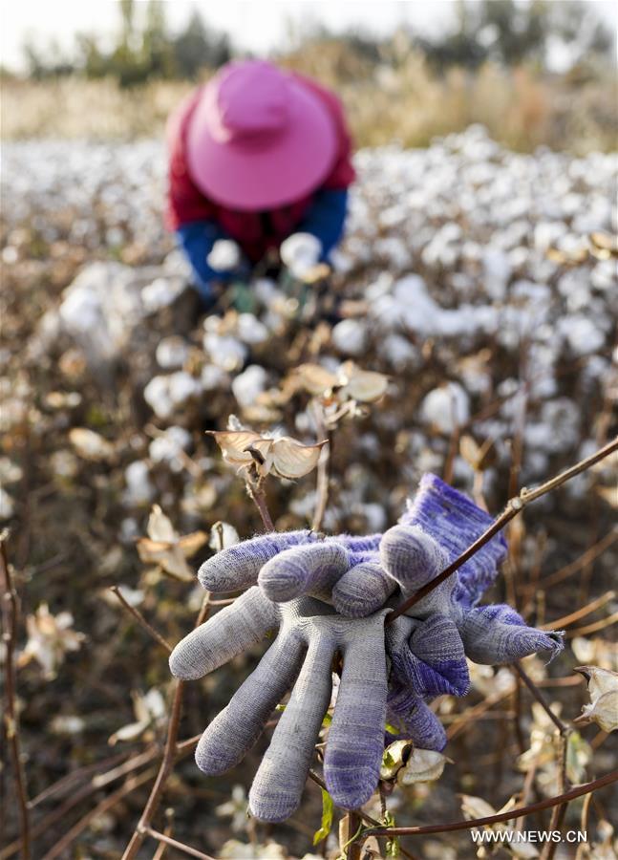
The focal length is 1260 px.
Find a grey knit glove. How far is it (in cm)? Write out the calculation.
Location: (304, 704)
Edge pixels: (241, 597), (353, 807)
Size in the image = √((353 - 241)² + (807 - 597)²) = 238 px
True size ≈ 9.7 cm
Depth = focal length · true size / size in the image = 1260 · 9.7 / 238 = 51.4 cm
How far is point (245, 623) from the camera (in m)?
0.526
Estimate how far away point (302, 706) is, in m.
0.500
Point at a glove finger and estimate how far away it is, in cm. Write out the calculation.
Location: (293, 740)
Edge pixels: (266, 820), (328, 640)
Size in the image = √((328 - 266)² + (820 - 640)²) = 190 px
True size ≈ 7.4 cm
Depth = focal length · true size / size in the image = 1260 · 7.4 / 190 = 49.1 cm
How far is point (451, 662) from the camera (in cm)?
51.5
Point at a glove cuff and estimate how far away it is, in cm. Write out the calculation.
Location: (457, 533)
Edge pixels: (421, 478), (489, 585)
Size in the image = √((489 - 421)² + (585 - 478)²) = 127 px
True size ≈ 5.9 cm
Depth = focal length · true size / size in the image = 1260 · 5.9 / 127 = 58.5 cm
